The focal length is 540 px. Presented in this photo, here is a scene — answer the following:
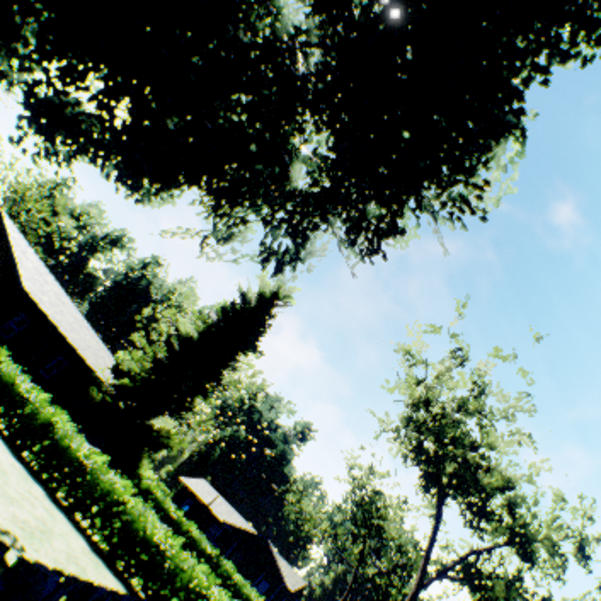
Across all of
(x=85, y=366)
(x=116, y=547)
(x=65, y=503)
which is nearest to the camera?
(x=116, y=547)

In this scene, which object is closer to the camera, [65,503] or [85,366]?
[65,503]

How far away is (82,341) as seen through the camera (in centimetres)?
3982

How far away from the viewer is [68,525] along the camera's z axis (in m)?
18.0

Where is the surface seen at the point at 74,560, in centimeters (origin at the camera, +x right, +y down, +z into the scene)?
(-589, 693, 1482)

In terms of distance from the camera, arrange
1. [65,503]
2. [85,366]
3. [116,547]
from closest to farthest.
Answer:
[116,547]
[65,503]
[85,366]

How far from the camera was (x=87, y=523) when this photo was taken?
20.7 meters

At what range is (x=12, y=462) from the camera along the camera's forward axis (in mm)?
18884

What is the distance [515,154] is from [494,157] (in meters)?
0.68

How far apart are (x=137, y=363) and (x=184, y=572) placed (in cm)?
2506

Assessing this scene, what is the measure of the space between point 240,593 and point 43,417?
25828 millimetres

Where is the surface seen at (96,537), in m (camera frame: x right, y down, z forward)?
(-7.23, 8.58, 20.14)

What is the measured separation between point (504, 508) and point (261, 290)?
83.2ft

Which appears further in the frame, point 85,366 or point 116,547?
point 85,366

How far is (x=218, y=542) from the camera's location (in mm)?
71051

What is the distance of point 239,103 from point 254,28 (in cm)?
258

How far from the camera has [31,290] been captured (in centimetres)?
3270

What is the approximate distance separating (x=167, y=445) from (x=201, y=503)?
123ft

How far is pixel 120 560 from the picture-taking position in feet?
63.4

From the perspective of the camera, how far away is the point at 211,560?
137 ft

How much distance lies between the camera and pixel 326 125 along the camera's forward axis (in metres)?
16.5

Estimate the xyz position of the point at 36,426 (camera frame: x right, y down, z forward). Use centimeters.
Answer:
(-998, 492, 2201)
